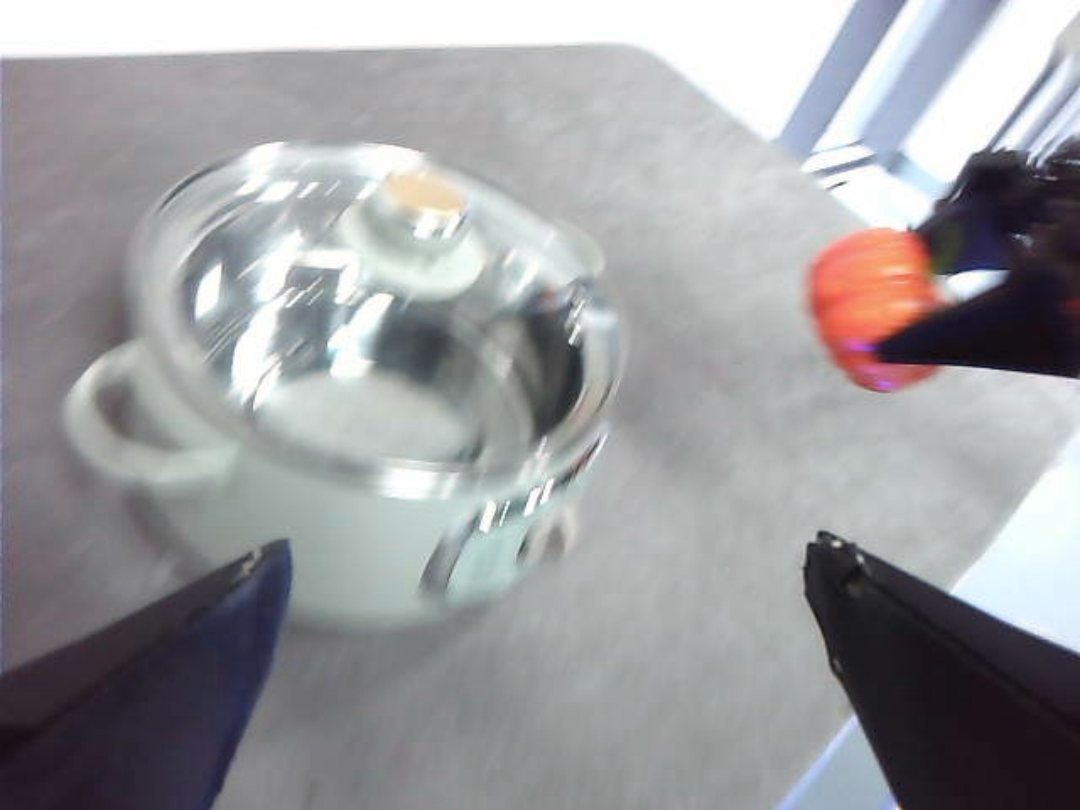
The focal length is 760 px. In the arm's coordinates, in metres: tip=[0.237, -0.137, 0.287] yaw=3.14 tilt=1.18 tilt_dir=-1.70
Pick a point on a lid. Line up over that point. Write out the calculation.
Lid: pixel (368, 313)
Spot straight below the gripper: below the picture
Gap right in the picture ~ -0.055 m
Gap up in the picture ~ 0.309 m
Picture right, in the arm's axes = (cos(yaw), sin(yaw)) = (cos(3.14), sin(3.14)) = (-1.000, 0.002)
Picture up, in the arm's axes = (-sin(yaw), cos(yaw)) = (-0.002, -1.000)
Move = gap right * picture right + gap up * picture up = -0.055 * (-1.000, 0.002) + 0.309 * (-0.002, -1.000) = (0.054, -0.309) m
New position = tip + move = (0.237, -0.137) + (0.054, -0.309) = (0.291, -0.446) m
Length of the move = sqrt(0.054**2 + (-0.309)**2) = 0.314 m
Lined up already (within 0.02 m)? 0.314 >= 0.02, so no
